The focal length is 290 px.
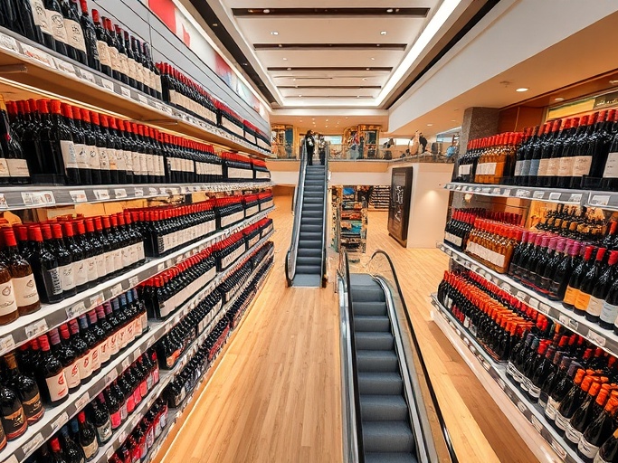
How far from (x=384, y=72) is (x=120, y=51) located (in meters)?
9.12

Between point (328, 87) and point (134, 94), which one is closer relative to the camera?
point (134, 94)

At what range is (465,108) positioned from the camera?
4.93m

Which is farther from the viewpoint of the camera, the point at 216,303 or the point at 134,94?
the point at 216,303

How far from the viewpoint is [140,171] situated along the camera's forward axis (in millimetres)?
2009

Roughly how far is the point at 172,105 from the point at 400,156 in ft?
33.9

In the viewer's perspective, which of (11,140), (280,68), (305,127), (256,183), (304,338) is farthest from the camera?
(305,127)

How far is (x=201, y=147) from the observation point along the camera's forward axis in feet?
10.2

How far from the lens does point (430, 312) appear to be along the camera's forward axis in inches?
177

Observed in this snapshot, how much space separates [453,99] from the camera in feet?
14.4

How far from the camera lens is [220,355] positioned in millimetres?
3476

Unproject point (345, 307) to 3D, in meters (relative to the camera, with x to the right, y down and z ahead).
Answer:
(0.48, 0.98, 3.67)

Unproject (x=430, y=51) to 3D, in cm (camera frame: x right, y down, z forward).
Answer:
(273, -403, 624)

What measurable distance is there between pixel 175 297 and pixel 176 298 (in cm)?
2

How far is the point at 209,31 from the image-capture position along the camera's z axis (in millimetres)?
6416

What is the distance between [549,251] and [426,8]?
5.54 meters

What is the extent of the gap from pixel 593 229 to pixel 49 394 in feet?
12.0

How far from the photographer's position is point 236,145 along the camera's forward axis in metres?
4.44

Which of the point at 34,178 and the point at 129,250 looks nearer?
the point at 34,178

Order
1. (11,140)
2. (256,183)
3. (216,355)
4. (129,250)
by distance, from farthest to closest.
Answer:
(256,183), (216,355), (129,250), (11,140)

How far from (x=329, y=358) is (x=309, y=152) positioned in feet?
23.6

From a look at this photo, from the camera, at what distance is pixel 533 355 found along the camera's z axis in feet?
6.70

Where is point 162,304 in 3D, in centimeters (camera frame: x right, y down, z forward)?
(-109, 55, 222)
